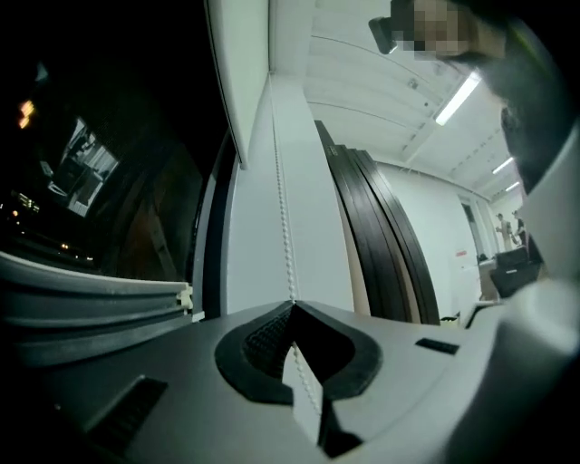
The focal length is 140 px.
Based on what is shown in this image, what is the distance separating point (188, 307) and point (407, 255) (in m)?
0.730

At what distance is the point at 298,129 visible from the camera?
0.420m

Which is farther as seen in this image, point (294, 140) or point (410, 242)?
point (410, 242)

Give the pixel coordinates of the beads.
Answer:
(284, 217)

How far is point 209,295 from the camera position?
0.207 m

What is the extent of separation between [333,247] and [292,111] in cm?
58.1

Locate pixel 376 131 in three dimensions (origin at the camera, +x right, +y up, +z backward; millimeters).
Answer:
(1258, 1509, -1573)

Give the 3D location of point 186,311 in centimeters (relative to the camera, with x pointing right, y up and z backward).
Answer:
(-15.2, -11.3, -15.1)

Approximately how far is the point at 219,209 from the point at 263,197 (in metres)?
0.104

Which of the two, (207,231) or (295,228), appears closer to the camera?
(207,231)

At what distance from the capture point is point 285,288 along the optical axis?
253 mm

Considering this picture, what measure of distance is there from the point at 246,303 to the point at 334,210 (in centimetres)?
27.9

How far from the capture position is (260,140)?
1.257 feet

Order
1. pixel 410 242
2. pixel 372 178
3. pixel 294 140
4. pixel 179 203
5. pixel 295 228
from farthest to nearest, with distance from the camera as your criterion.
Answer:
pixel 372 178 > pixel 410 242 > pixel 294 140 > pixel 295 228 > pixel 179 203

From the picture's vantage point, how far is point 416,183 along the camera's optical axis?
2041 millimetres

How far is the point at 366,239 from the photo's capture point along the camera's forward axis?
1.221 ft

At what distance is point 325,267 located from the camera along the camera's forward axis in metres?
0.272

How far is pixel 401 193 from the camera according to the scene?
189.6 cm
